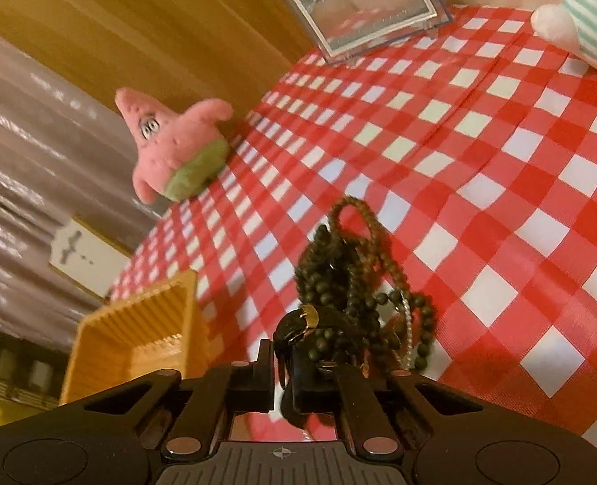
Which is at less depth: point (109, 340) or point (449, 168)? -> point (449, 168)
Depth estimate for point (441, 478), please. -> 1.7 in
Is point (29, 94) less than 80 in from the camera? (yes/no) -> yes
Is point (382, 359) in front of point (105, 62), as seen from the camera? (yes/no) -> yes
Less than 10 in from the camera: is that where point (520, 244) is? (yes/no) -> yes
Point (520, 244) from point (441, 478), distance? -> 6.8 in
